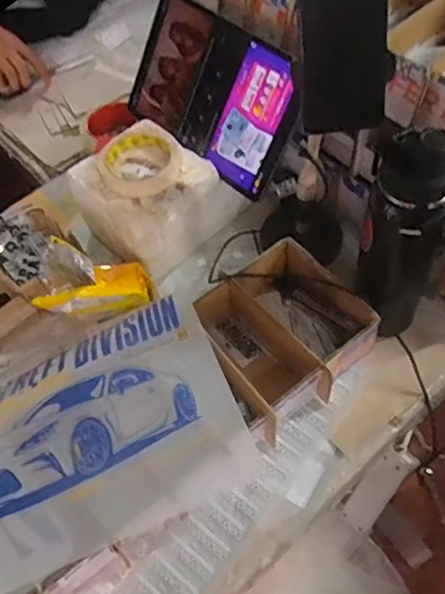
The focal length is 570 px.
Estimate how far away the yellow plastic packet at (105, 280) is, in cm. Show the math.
Edge pixels: (52, 254), (152, 285)
Real span ≈ 12.4 cm
Span in pixels = √((152 − 52)² + (285 − 254)²) = 105 px
Depth = focal length × real span / span in pixels = 570 × 12.4 / 105 = 67.3 cm
